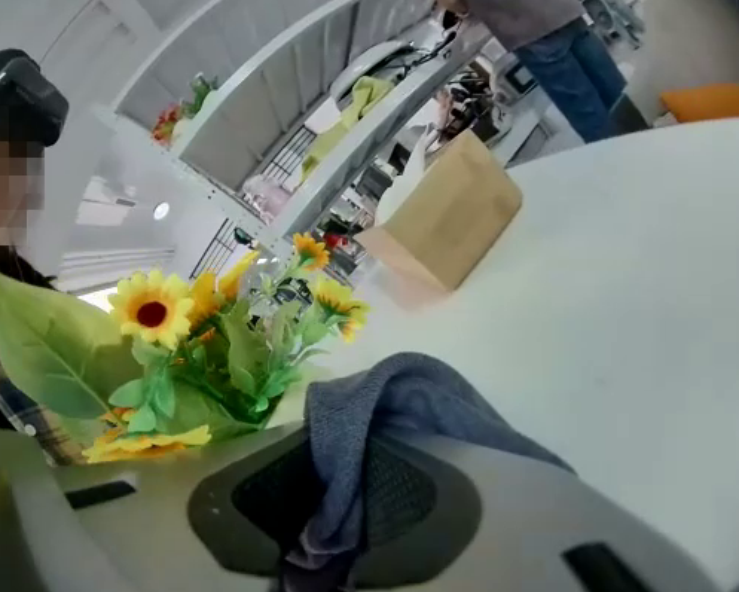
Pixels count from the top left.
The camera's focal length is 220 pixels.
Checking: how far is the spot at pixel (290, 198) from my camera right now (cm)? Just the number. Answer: 57.7
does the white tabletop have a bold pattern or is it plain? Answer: It's plain, with no bold pattern on it.
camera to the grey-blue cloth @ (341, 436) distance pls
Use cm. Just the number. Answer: 7.7
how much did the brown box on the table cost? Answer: The photo doesn't show a price for the box, so I can't tell.
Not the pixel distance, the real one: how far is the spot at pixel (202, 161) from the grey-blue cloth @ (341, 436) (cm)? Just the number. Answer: 95.0
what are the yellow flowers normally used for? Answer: Decoration.
